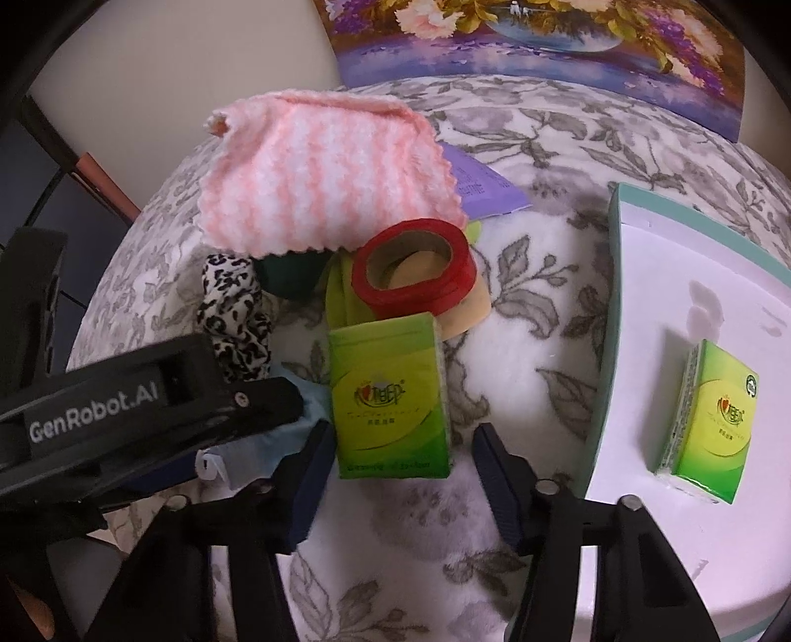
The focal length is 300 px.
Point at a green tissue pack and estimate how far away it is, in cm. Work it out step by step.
Location: (385, 366)
Edges: (382, 320), (396, 477)
Span in the image = sqrt((396 - 382)^2 + (477 - 320)^2) = 158 px
True span ≈ 6.1 cm
Distance = focal length * true span / span in the image = 300 * 6.1 / 158 = 11.6 cm
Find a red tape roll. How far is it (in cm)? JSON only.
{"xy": [391, 246], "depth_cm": 14.9}
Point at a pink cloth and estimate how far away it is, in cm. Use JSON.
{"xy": [317, 170], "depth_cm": 13.5}
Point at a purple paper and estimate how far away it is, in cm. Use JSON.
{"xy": [487, 194], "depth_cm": 15.2}
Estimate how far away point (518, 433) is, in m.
0.123
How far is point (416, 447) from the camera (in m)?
0.108
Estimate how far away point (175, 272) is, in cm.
25.9
